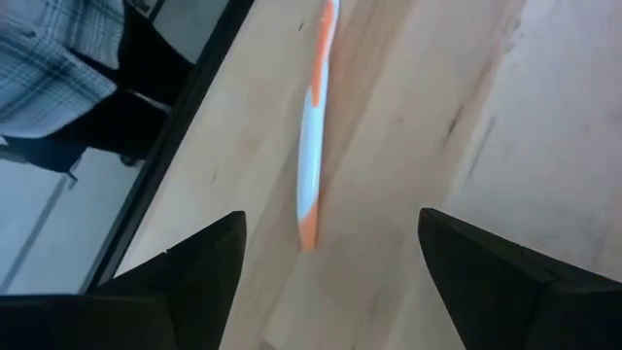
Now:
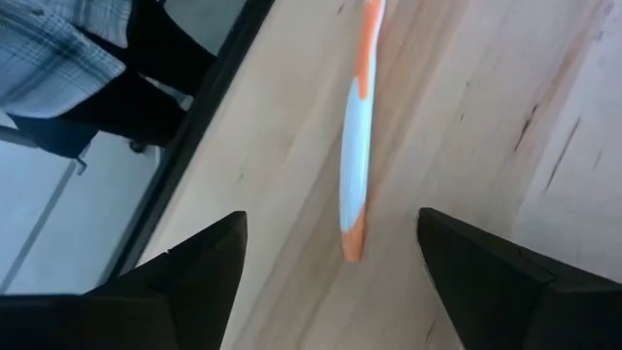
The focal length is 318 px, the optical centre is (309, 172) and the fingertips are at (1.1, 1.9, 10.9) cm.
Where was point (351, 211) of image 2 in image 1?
[306, 205]
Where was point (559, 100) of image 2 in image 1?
[480, 100]
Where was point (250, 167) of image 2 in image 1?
[221, 170]
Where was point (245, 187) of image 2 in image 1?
[217, 188]
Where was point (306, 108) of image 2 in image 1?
[271, 115]
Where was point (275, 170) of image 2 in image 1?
[244, 171]
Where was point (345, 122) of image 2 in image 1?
[302, 127]
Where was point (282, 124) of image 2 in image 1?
[250, 130]
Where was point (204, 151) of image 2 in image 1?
[182, 154]
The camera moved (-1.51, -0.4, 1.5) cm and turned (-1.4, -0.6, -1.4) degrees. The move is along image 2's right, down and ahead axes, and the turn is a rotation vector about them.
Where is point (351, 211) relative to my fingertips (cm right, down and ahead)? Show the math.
Match in image 1: (306, 205)
Lens distortion: small
With the camera's turn undone = (306, 205) rotated by (1.4, 0.6, 1.4) degrees = (309, 197)
Shift in x = 309 - 351 = -42 px
Pixels from centre = 309 - 309 = 0 px
Depth = (focal length × move right - pixels from centre × move ahead) / shift = (318 × (-1.51) - 0 × 1.5) / (-42) = (-480.18 - 0) / (-42) = -480.18 / (-42) = 11.4 cm
Right of the camera = (x - centre x) × depth / focal length = (351 - 309) × 11.4 / 318 = 1.5 cm
Down from the camera = (y - centre y) × depth / focal length = (211 - 172) × 11.4 / 318 = 1.4 cm
Offset = (right, down, depth) - fingertips = (1.5, 1.4, 11.4) - (1.1, 1.9, 10.9) = (0.4, -0.5, 0.5) cm
Between the fingers? maybe
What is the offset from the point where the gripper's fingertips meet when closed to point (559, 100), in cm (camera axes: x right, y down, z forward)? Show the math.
Match in image 1: (480, 100)
Lens distortion: small
With the camera's turn undone = (480, 100) rotated by (1.4, 0.6, 1.4) degrees = (487, 96)
Shift in x = 487 - 559 = -72 px
Pixels from centre = 487 - 309 = 178 px
Depth = (focal length × move right - pixels from centre × move ahead) / shift = (318 × (-1.51) - 178 × 1.5) / (-72) = (-480.18 - 267) / (-72) = -747.18 / (-72) = 10.4 cm
Right of the camera = (x - centre x) × depth / focal length = (559 - 309) × 10.4 / 318 = 8.2 cm
Down from the camera = (y - centre y) × depth / focal length = (100 - 172) × 10.4 / 318 = -2.4 cm
Offset = (right, down, depth) - fingertips = (8.2, -2.4, 10.4) - (1.1, 1.9, 10.9) = (7.1, -4.3, -0.5) cm
Between the fingers? no
